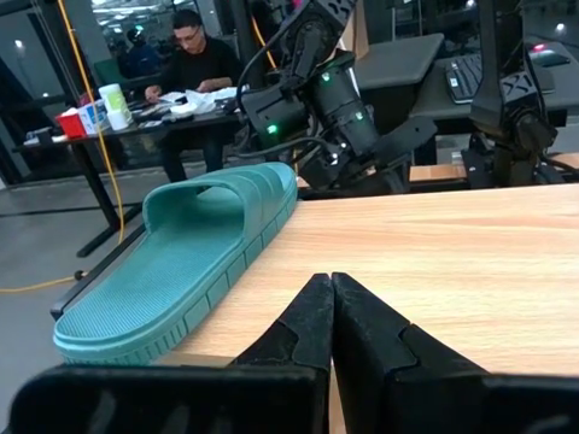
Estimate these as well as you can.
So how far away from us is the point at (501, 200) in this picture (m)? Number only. 0.31
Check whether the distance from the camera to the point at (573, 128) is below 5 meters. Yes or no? Yes
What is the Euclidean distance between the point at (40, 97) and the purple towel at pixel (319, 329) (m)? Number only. No purple towel in view
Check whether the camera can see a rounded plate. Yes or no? No
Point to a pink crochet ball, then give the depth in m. Pink crochet ball not visible
